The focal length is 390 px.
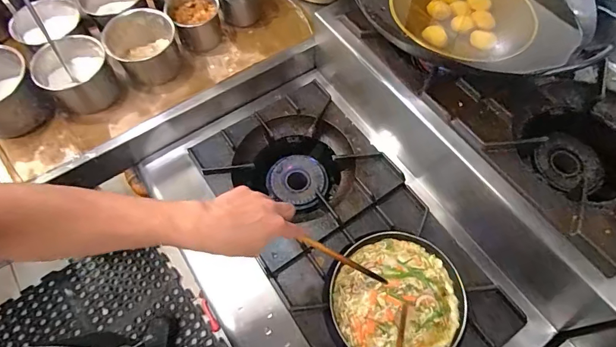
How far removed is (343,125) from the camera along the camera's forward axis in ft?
2.579

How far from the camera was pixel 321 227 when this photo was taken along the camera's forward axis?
68.9cm

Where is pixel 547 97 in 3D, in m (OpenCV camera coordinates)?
(0.405, -0.128, 0.638)

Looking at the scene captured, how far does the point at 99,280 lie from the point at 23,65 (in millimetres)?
888

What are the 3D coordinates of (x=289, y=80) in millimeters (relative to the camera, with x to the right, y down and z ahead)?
(-38, -201, 849)

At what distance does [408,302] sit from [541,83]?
1.392ft

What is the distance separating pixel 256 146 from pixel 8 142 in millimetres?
427

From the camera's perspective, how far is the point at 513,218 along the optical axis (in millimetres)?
670

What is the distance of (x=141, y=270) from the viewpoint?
1.388 m

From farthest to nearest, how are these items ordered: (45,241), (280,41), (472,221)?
(280,41) → (472,221) → (45,241)

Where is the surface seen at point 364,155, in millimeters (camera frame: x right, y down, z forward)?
(112, -36, 753)

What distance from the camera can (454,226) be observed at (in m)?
0.715

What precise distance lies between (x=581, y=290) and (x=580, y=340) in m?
0.077

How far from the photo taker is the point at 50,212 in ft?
1.209

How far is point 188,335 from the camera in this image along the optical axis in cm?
128.5

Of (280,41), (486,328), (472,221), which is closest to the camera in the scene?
(486,328)

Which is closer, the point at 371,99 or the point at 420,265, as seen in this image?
the point at 420,265

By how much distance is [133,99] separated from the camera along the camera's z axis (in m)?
0.751

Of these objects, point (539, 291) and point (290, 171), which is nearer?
point (539, 291)

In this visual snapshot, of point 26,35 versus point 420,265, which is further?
point 26,35

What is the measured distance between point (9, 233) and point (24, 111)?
417mm

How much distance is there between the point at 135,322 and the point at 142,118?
2.808 ft

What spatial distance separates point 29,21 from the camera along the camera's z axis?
745 millimetres
